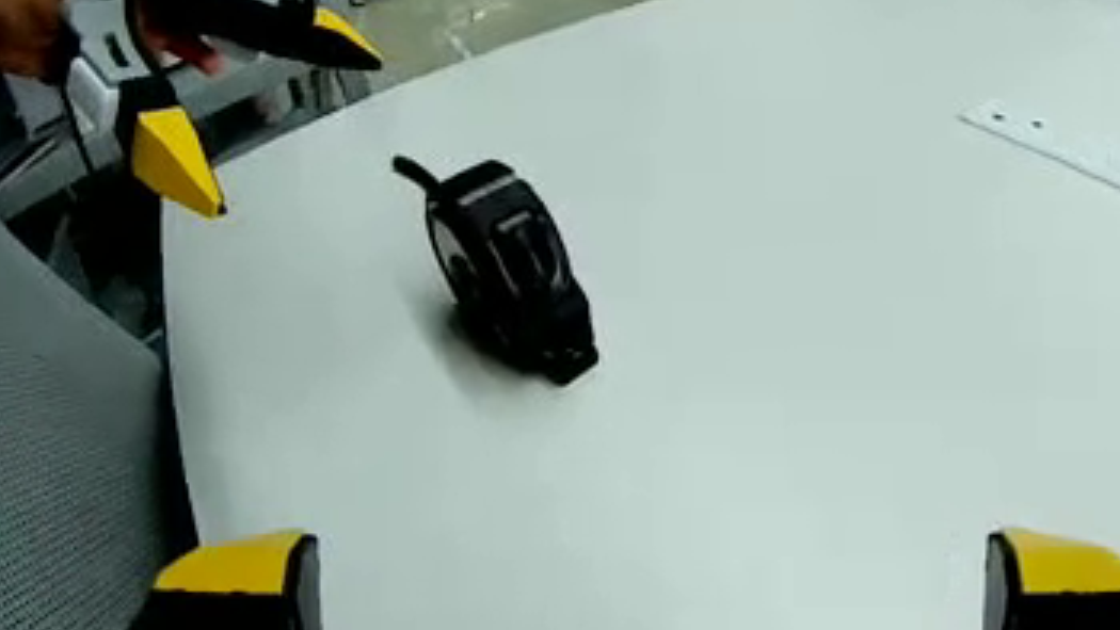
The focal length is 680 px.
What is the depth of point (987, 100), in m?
0.54
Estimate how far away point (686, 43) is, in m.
0.68
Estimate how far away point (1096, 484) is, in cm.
23.4
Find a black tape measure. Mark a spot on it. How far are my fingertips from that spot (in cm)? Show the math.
Where the fingertips would meet: pixel (679, 531), depth ~ 12.5 cm
Black tape measure: pixel (500, 251), depth ~ 29.7 cm
Ahead = object depth - fingertip depth = 29.7 - 12.5 = 17.2 cm
Right of the fingertips ~ -7.5 cm
Down from the fingertips ~ -4.9 cm
Distance = sqrt(ahead**2 + right**2 + down**2) = sqrt(17.2**2 + (-7.5)**2 + (-4.9)**2) = 19.4 cm
